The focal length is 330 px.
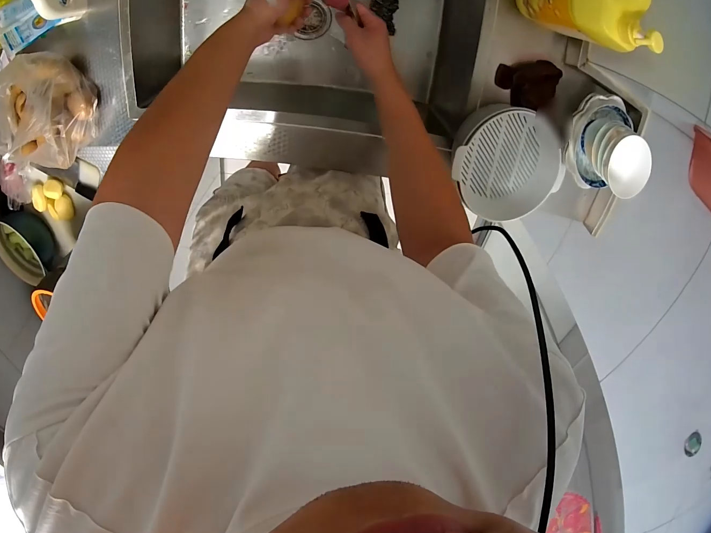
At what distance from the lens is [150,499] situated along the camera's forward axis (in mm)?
128

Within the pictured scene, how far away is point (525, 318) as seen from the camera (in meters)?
0.27

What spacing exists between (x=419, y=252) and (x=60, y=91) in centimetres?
71.0

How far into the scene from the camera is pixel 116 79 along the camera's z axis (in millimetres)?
442

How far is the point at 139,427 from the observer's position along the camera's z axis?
0.15 metres

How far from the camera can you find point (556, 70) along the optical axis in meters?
0.45

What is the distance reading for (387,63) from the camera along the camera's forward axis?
400 mm

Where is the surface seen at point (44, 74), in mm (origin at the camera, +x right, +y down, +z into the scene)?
(-559, -364, 327)

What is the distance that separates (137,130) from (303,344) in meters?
0.26

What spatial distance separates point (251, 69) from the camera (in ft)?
2.12

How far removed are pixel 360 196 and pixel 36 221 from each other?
3.074 ft

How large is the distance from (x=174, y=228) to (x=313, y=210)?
258mm

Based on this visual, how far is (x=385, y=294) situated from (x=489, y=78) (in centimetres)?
45.7

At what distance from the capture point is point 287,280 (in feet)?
1.05

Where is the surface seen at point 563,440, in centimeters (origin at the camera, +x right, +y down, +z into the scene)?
(16.3, 12.8, 18.6)

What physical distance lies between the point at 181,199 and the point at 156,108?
10.0 centimetres

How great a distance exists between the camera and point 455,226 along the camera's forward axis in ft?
1.44

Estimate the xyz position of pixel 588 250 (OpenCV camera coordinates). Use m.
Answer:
(0.842, -0.039, 0.960)
